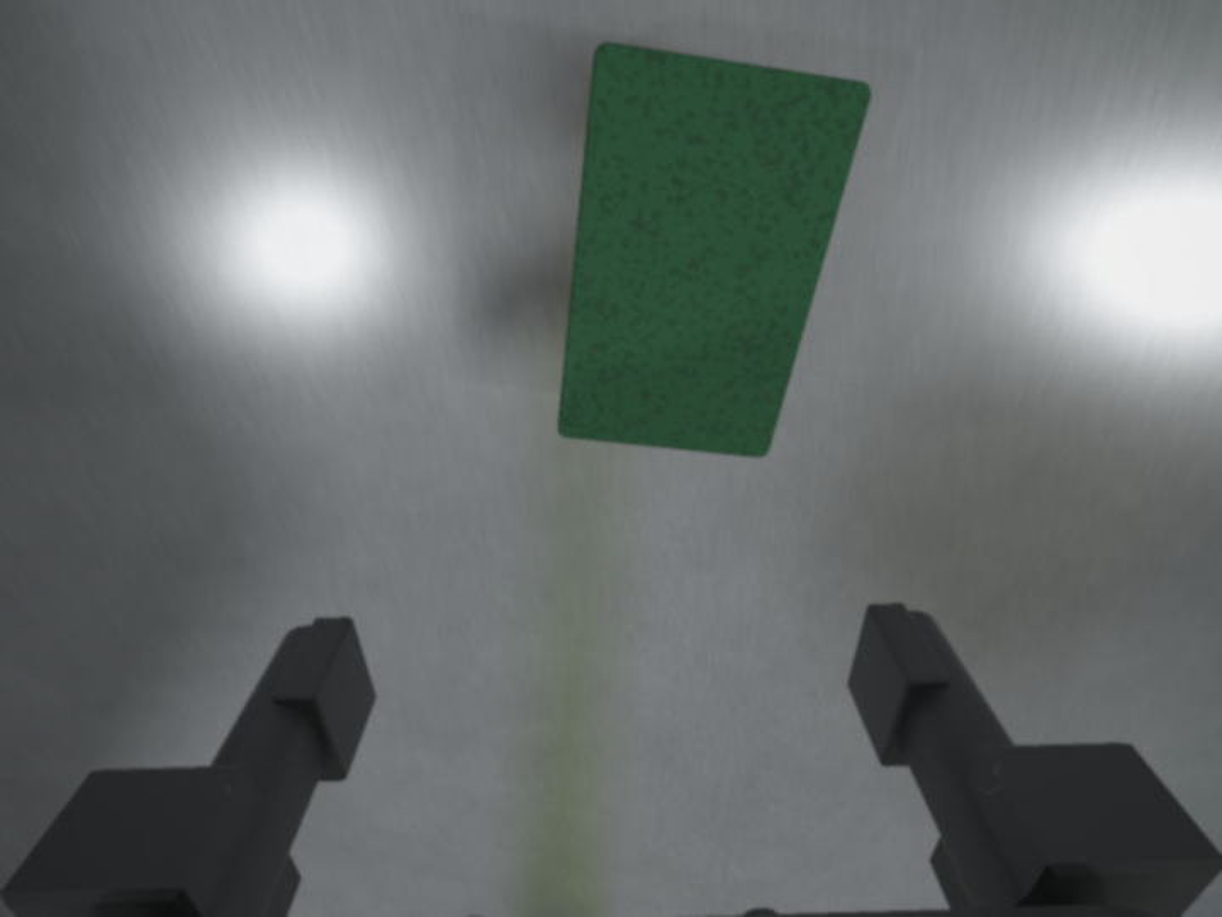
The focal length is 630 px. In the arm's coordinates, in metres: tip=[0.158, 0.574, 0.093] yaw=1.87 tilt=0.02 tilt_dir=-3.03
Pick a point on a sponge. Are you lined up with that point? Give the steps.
Sponge: at (700, 245)
Going straight down, the gripper lands at: (605, 415)
Gap right in the picture ≈ 0.028 m
Gap up in the picture ≈ 0.068 m
Picture right, in the arm's axes = (cos(yaw), sin(yaw)) = (cos(1.87), sin(1.87)) = (-0.295, 0.956)
Picture up, in the arm's axes = (-sin(yaw), cos(yaw)) = (-0.956, -0.295)
Move = gap right × picture right + gap up × picture up = 0.028 × (-0.295, 0.956) + 0.068 × (-0.956, -0.295) = (-0.073, 0.007) m
Target = tip + move = (0.158, 0.574) + (-0.073, 0.007) = (0.085, 0.581) m
Length of the move = √((-0.073)² + 0.007²) = 0.073 m
Lined up (within 0.02 m)? 0.073 ≥ 0.02, so no
